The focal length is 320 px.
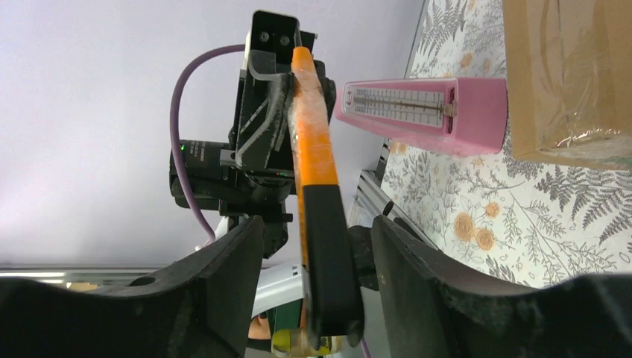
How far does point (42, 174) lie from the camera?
0.641 m

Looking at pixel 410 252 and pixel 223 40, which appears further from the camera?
pixel 223 40

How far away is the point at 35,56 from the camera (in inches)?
22.10

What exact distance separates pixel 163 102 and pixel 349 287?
2.116ft

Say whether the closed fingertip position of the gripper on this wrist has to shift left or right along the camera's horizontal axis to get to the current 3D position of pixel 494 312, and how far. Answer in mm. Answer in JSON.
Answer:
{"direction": "right", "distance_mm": 26}

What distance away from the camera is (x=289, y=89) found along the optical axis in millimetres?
162

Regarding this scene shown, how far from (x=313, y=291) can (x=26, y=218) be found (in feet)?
2.719

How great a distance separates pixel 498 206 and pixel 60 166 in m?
0.785

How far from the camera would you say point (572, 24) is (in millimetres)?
200

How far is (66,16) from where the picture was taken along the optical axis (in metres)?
0.548

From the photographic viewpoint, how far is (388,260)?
115mm

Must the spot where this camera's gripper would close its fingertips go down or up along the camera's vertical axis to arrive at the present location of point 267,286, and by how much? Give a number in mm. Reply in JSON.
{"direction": "down", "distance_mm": 140}

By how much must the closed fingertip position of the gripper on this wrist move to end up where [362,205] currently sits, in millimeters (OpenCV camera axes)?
(106, 37, 631)

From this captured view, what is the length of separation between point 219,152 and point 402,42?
550mm

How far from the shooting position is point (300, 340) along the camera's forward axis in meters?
0.824

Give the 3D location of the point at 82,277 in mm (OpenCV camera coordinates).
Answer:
(-532, 212, 717)

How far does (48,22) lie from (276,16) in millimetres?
517

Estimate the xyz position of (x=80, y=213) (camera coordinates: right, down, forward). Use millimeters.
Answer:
(-517, 67, 690)

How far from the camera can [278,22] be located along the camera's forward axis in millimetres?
281

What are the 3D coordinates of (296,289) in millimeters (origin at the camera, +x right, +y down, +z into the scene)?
(-34, 160, 486)

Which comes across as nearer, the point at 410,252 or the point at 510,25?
the point at 410,252

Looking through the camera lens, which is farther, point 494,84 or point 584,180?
point 494,84

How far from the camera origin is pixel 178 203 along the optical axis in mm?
324

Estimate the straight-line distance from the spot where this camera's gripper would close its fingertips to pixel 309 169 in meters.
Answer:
0.028

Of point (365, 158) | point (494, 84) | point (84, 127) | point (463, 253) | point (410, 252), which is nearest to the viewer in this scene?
point (410, 252)

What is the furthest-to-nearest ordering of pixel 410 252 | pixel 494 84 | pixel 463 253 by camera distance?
pixel 463 253 > pixel 494 84 > pixel 410 252

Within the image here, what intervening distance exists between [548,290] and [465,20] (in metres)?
0.540
